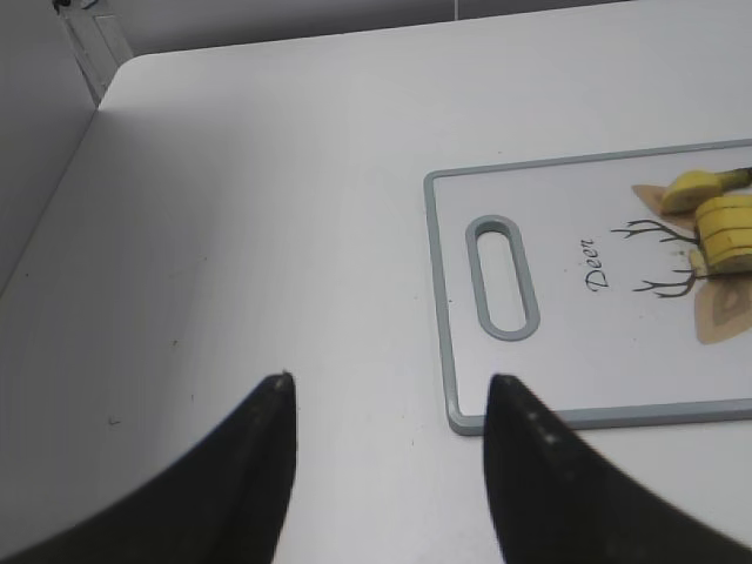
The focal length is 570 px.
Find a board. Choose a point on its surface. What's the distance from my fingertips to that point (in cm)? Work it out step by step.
Where the fingertips would meet: at (390, 421), depth: about 12.0 cm
Board: at (609, 351), depth: about 35.9 cm
Ahead = object depth - fingertip depth = 35.9 - 12.0 = 23.9 cm
Right of the fingertips: about 14.0 cm
Down from the fingertips: about 2.1 cm
Straight-line distance = sqrt(ahead^2 + right^2 + down^2) = sqrt(23.9^2 + 14.0^2 + 2.1^2) = 27.8 cm
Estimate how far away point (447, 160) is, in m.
0.494
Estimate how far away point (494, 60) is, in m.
0.581
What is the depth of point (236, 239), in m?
0.458
